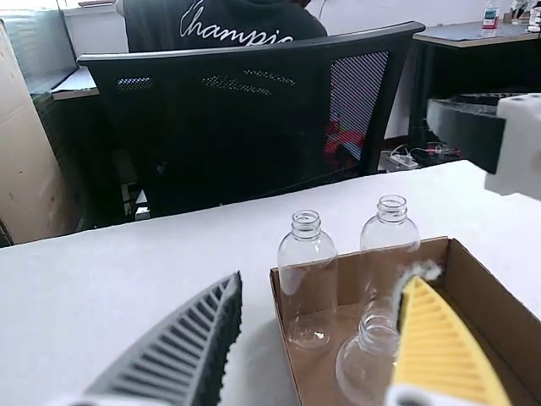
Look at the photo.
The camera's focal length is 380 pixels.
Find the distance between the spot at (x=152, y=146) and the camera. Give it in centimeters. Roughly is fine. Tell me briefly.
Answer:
The z-distance from the camera to the spot at (x=152, y=146) is 67 centimeters.
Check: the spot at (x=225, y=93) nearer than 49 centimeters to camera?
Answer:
no
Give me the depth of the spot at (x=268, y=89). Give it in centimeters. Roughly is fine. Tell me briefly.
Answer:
From the viewpoint of this photo, the spot at (x=268, y=89) is 64 centimeters away.
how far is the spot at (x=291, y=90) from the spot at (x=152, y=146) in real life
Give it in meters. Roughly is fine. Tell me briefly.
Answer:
The distance from the spot at (x=152, y=146) to the spot at (x=291, y=90) is 0.26 meters.
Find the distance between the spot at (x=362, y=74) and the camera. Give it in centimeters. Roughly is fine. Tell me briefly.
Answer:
Measured from the camera, the spot at (x=362, y=74) is 66 centimeters away.
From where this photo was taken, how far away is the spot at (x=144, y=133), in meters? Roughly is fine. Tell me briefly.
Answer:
In camera coordinates, the spot at (x=144, y=133) has a depth of 0.65 meters.
